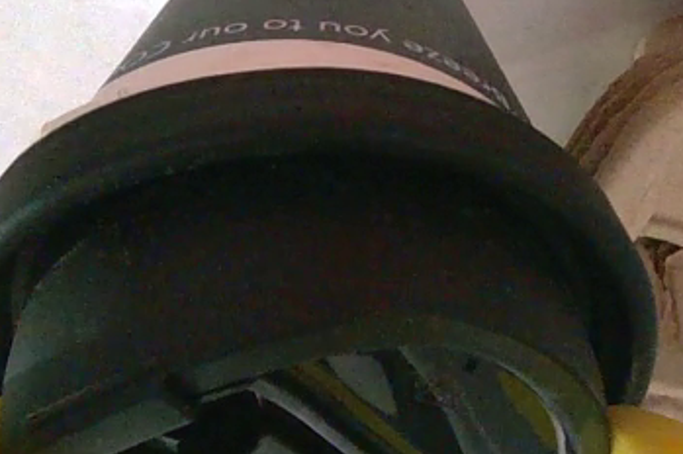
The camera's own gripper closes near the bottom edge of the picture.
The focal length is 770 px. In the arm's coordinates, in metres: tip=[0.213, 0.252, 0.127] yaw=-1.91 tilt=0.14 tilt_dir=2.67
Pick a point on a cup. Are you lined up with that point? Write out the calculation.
Cup: pixel (304, 32)
Where the gripper would land: (310, 443)
Offset right in the image ≈ -0.001 m
Offset up in the image ≈ 0.042 m
Image right, in the arm's axes = (cos(yaw), sin(yaw)) = (cos(-1.91), sin(-1.91)) = (-0.333, -0.943)
Image up, in the arm's axes = (-sin(yaw), cos(yaw)) = (0.943, -0.333)
Move = offset right · image right + offset up · image up = -0.001 · (-0.333, -0.943) + 0.042 · (0.943, -0.333) = (0.040, -0.013) m
Target = tip + move = (0.213, 0.252) + (0.040, -0.013) = (0.253, 0.239) m
Length of the move = √(0.040² + (-0.013)²) = 0.042 m
Lined up (within 0.02 m)? 0.042 ≥ 0.02, so no
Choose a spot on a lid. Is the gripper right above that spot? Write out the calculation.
Lid: pixel (304, 347)
Where the gripper would land: (310, 443)
Offset right in the image ≈ 0.000 m
Offset up in the image ≈ 0.031 m
Image right, in the arm's axes = (cos(yaw), sin(yaw)) = (cos(-1.91), sin(-1.91)) = (-0.333, -0.943)
Image up, in the arm's axes = (-sin(yaw), cos(yaw)) = (0.943, -0.333)
Move = offset right · image right + offset up · image up = 0.000 · (-0.333, -0.943) + 0.031 · (0.943, -0.333) = (0.029, -0.010) m
Target = tip + move = (0.213, 0.252) + (0.029, -0.010) = (0.242, 0.242) m
Length of the move = √(0.029² + (-0.010)²) = 0.031 m
Lined up (within 0.02 m)? 0.031 ≥ 0.02, so no
